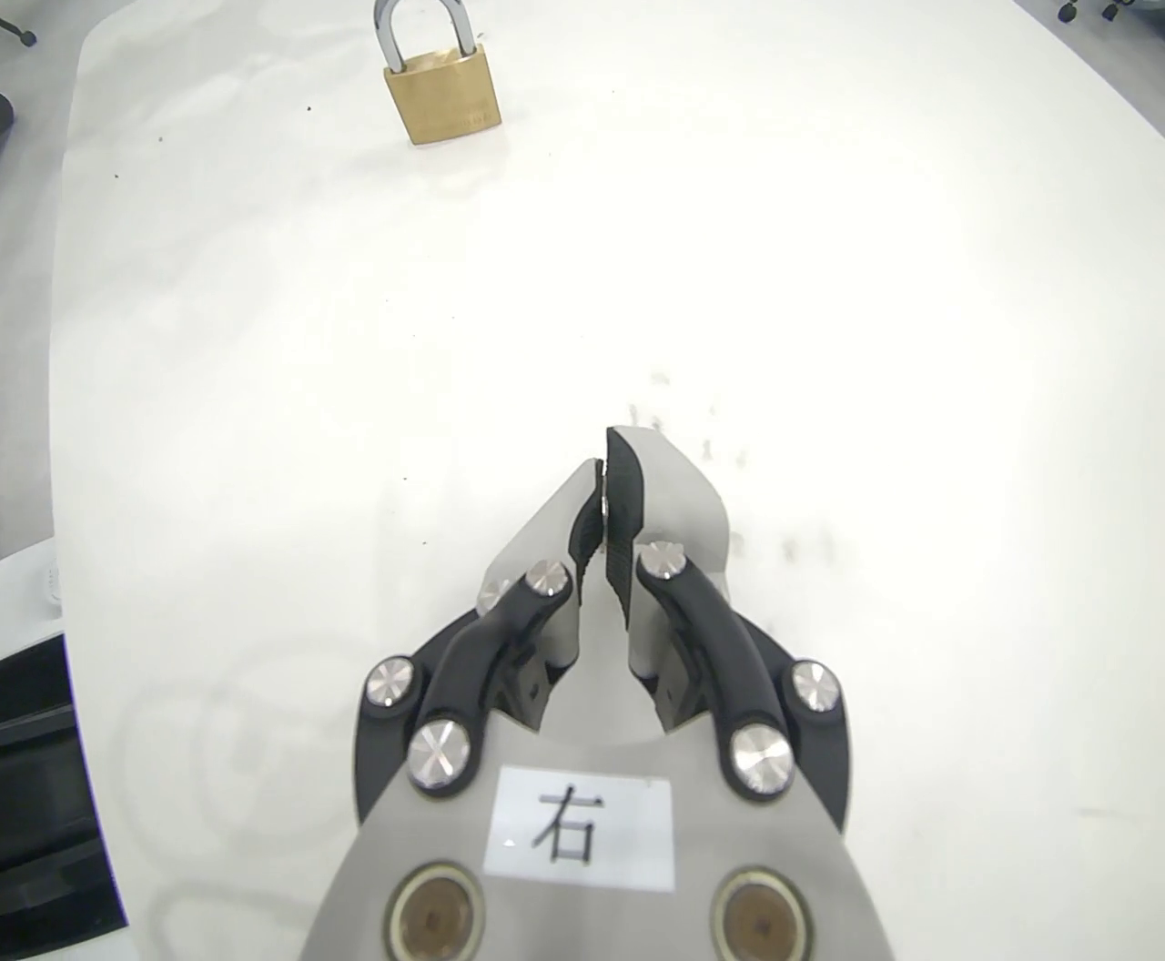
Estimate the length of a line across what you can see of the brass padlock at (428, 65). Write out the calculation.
True span ≈ 4.5 cm
Edge pixels: (384, 77), (484, 52)
Span in pixels = √((484 - 384)² + (77 - 52)²) = 103 px
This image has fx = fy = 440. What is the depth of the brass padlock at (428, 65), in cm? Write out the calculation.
Depth = focal length · true span / span in pixels = 440 · 4.5 / 103 = 19.2 cm
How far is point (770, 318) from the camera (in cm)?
16.6
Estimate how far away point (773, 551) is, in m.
0.139
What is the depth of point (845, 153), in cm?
19.2
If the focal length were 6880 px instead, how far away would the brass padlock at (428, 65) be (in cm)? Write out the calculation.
Depth = focal length · true span / span in pixels = 6880 · 4.5 / 103 = 300.6 cm
